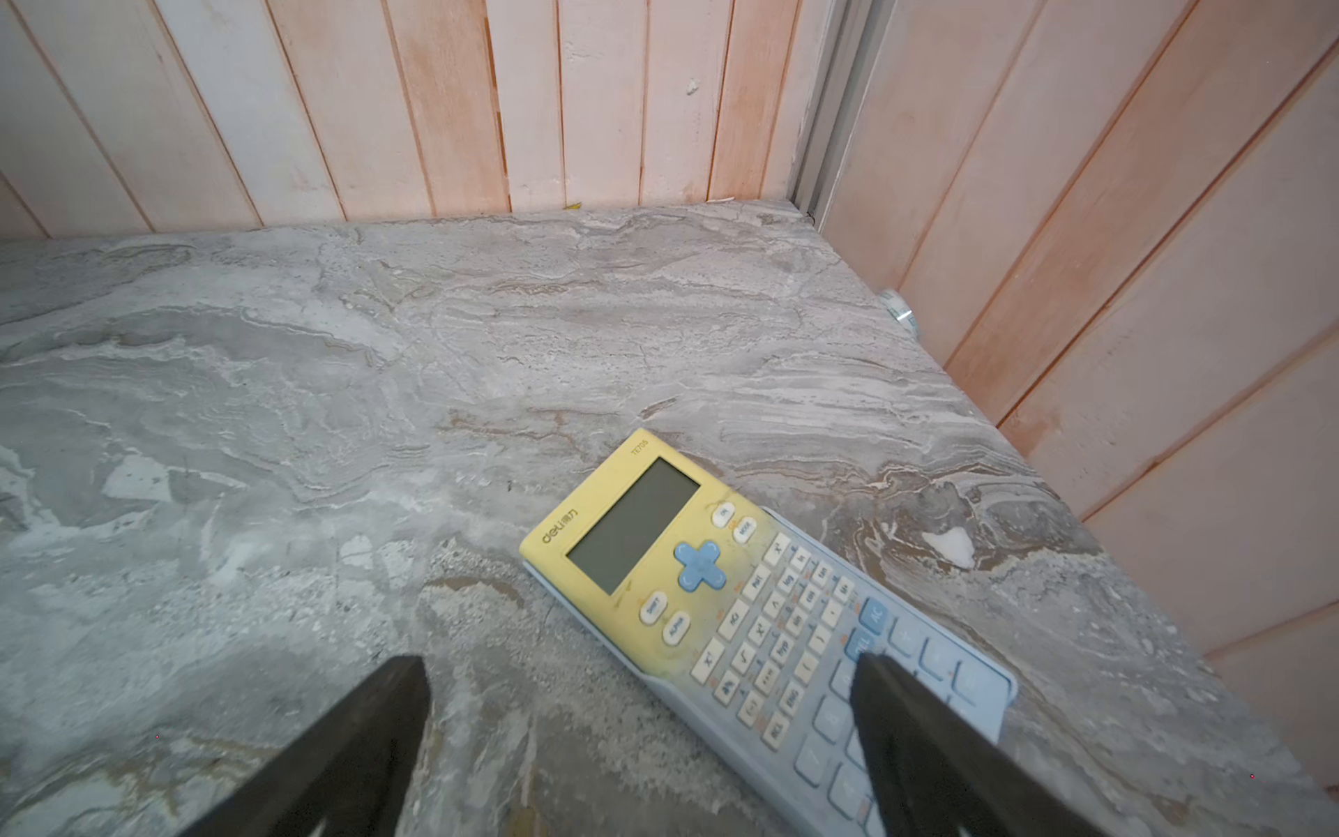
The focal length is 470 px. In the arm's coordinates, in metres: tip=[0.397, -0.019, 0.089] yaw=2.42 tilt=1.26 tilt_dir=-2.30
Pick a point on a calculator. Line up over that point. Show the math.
Calculator: pixel (653, 536)
Spot straight below the gripper: (638, 769)
Gap right in the image: about 0.005 m
Gap up in the image: about 0.071 m
Image right, in the arm's axes = (cos(yaw), sin(yaw)) = (cos(2.42), sin(2.42)) = (-0.751, 0.661)
Image up, in the arm's axes = (-sin(yaw), cos(yaw)) = (-0.661, -0.751)
Move = gap right * image right + gap up * image up = 0.005 * (-0.751, 0.661) + 0.071 * (-0.661, -0.751) = (-0.051, -0.050) m
Target = tip + move = (0.397, -0.019) + (-0.051, -0.050) = (0.346, -0.069) m
Length of the move = sqrt((-0.051)^2 + (-0.050)^2) = 0.071 m
Lined up already (within 0.02 m)? 0.071 >= 0.02, so no
